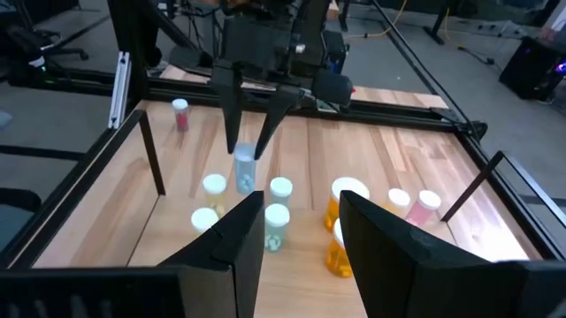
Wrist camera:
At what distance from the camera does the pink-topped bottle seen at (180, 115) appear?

about 54 centimetres

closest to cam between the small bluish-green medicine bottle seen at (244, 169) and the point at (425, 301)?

the point at (425, 301)

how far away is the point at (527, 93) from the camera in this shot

about 264 centimetres

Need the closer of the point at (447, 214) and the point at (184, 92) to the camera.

the point at (447, 214)

